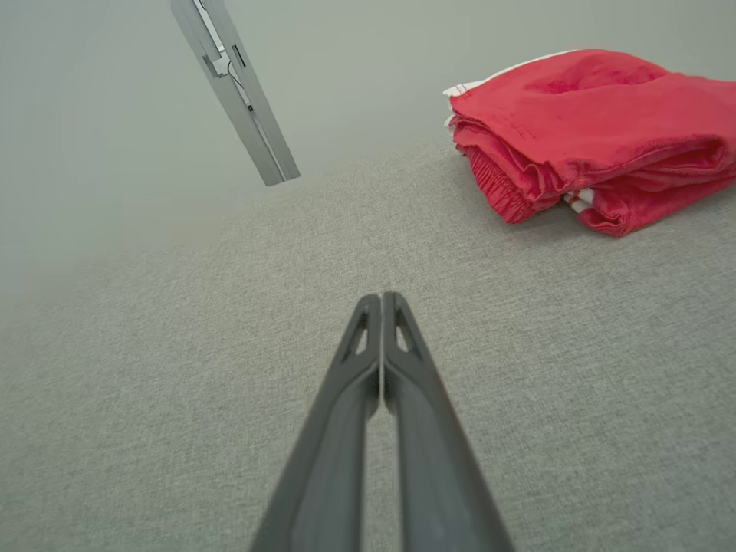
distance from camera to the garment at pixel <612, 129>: 8 inches
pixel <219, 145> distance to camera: 28 inches
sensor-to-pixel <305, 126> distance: 28 inches
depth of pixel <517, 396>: 7 inches
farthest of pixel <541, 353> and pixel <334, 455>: pixel <541, 353>
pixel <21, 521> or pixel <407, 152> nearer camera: pixel <21, 521>
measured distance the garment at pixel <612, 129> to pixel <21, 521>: 16 inches
